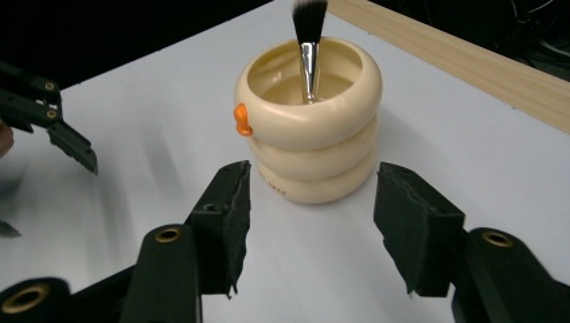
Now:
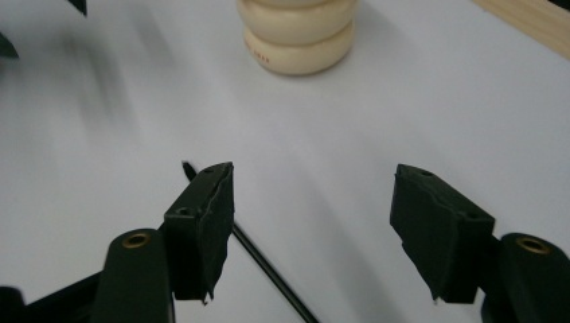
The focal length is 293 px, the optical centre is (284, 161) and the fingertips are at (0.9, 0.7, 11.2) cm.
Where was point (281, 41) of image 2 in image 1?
[298, 177]
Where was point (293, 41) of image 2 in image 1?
[310, 176]
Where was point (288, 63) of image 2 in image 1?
[306, 194]
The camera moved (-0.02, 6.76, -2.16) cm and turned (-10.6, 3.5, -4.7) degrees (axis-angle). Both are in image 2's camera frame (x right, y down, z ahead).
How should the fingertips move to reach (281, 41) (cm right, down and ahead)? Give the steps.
Match in image 1: (298, 177)
Lens distortion: small
Corrected for the turn = (298, 177) rotated by (10.6, -3.5, 4.7) degrees = (281, 123)
Shift in y = 123 - 41 = 82 px
Pixels from centre = 123 - 161 = -38 px
Depth = (focal length * move down - pixels from centre * move ahead) / shift = (293 * 6.76 - (-38) * (-2.16)) / 82 = (1980.68 - 82.08) / 82 = 1898.6 / 82 = 23.2 cm
Right of the camera = (x - centre x) * depth / focal length = (281 - 284) * 23.2 / 293 = -0.2 cm
Down from the camera = (y - centre y) * depth / focal length = (41 - 161) * 23.2 / 293 = -9.5 cm
Offset = (right, down, depth) - fingertips = (-0.2, -9.5, 23.2) - (0.9, 0.7, 11.2) = (-1.1, -10.2, 12.0) cm
Is that point where the fingertips would close? no
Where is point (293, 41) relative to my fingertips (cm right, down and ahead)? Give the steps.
Match in image 1: (310, 176)
Lens distortion: small
Corrected for the turn = (310, 176) rotated by (10.6, -3.5, 4.7) degrees = (293, 123)
Shift in y = 123 - 41 = 82 px
Pixels from centre = 123 - 161 = -38 px
Depth = (focal length * move down - pixels from centre * move ahead) / shift = (293 * 6.76 - (-38) * (-2.16)) / 82 = (1980.68 - 82.08) / 82 = 1898.6 / 82 = 23.2 cm
Right of the camera = (x - centre x) * depth / focal length = (293 - 284) * 23.2 / 293 = 0.7 cm
Down from the camera = (y - centre y) * depth / focal length = (41 - 161) * 23.2 / 293 = -9.5 cm
Offset = (right, down, depth) - fingertips = (0.7, -9.5, 23.2) - (0.9, 0.7, 11.2) = (-0.2, -10.2, 12.0) cm
Is that point where the fingertips would close? no
